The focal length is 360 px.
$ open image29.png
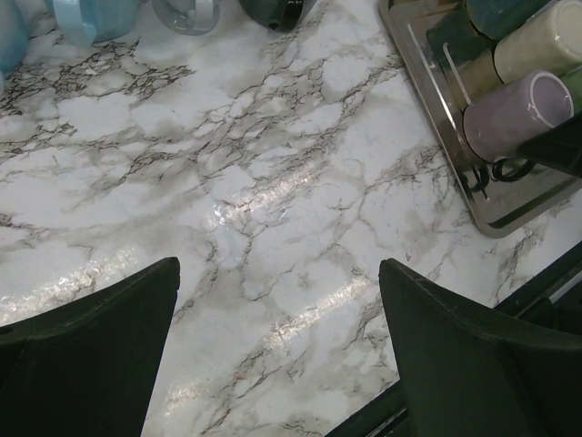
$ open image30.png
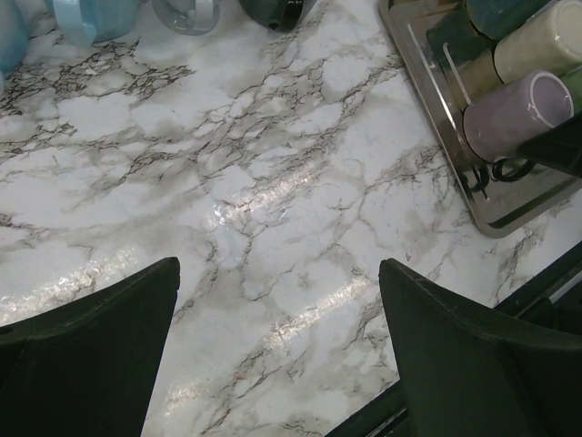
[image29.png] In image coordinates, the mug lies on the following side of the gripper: right.
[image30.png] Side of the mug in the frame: right.
